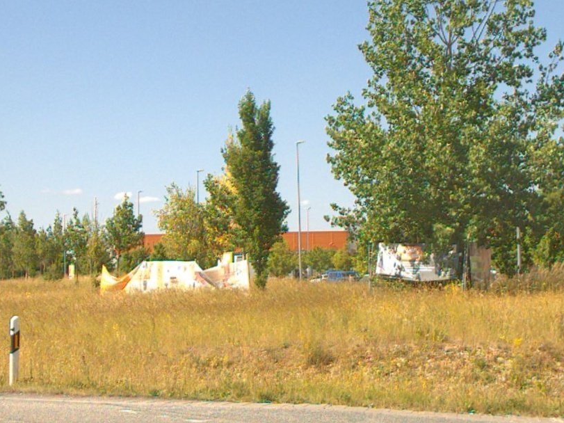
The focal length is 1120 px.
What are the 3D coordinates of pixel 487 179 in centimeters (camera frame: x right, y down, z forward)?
(530, -77, 2947)

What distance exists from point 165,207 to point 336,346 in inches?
1883

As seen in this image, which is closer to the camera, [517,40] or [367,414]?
[367,414]

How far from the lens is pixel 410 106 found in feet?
108

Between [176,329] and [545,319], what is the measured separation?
6055 mm

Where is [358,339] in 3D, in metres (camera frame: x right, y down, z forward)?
(1.21, 1.94, 17.85)

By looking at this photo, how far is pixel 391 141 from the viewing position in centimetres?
2821

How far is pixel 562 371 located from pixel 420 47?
14.8 meters

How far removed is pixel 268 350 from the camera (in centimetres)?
1808

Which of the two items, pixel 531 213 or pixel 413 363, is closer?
pixel 413 363

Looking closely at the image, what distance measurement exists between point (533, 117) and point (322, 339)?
14760mm

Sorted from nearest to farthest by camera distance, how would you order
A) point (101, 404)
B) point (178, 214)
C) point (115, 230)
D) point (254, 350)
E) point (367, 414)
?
point (367, 414) → point (101, 404) → point (254, 350) → point (115, 230) → point (178, 214)

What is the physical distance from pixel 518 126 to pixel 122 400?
1937 cm

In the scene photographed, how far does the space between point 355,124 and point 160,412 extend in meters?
19.7

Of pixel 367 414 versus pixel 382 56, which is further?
pixel 382 56

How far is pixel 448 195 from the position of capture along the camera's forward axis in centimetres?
3127

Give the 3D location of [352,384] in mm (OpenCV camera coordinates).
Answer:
(895, 2110, 14356)

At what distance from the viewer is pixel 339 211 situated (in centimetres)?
3153

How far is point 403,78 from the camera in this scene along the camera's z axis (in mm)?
30757

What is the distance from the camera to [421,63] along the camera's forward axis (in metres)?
31.6

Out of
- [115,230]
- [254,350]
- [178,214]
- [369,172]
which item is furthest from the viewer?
[178,214]

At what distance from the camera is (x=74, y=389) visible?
1458 cm

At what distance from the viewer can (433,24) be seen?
103 feet
